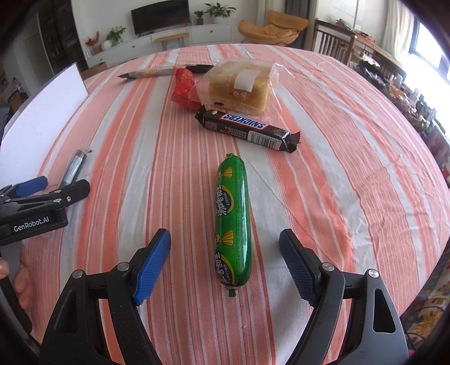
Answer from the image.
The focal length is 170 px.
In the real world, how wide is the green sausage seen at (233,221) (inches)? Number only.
0.9
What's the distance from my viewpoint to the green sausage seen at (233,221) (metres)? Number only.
0.102
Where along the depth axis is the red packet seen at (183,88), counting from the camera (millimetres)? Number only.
189
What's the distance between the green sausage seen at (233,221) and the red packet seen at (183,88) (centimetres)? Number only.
17.6
